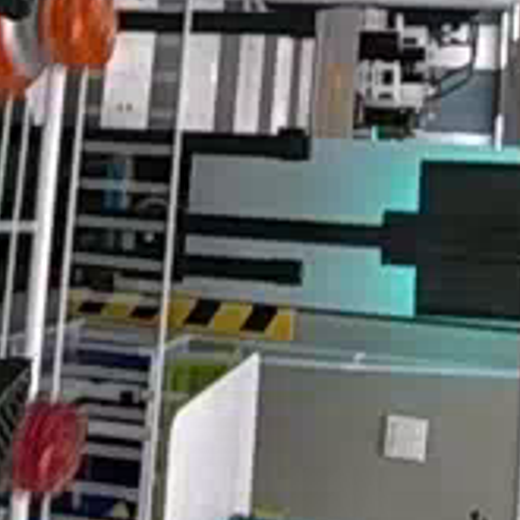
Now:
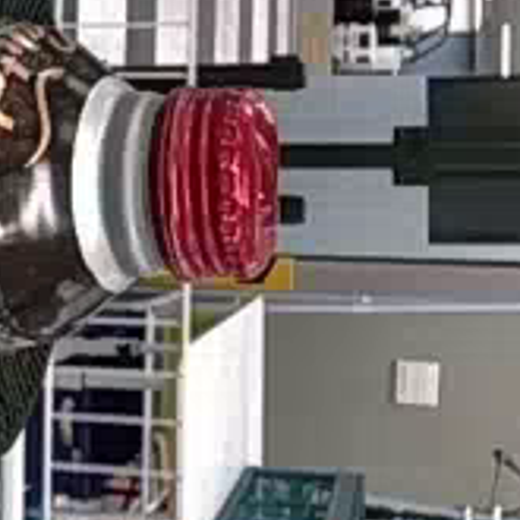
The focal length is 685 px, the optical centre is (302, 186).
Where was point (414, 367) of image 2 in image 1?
[403, 423]
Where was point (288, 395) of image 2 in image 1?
[282, 441]
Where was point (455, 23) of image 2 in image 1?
[480, 61]
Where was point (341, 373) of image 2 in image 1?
[334, 423]
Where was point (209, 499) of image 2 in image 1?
out of view
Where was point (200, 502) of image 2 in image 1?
out of view
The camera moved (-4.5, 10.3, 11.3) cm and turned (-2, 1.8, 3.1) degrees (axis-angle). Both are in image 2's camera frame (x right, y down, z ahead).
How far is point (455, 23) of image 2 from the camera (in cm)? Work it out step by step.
Same point in image 1: (480, 61)
Lens distortion: small
Corrected for the turn = (480, 61) rotated by (2, -1.8, -3.1) degrees = (451, 28)
Disparity in y = 28 − 23 = 5 px, too small to triangulate
Estimated depth ≈ 877.8 cm
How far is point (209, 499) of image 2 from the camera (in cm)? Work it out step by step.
Same point in image 1: out of view, so can't triangulate
Estimated depth ≈ 117.2 cm
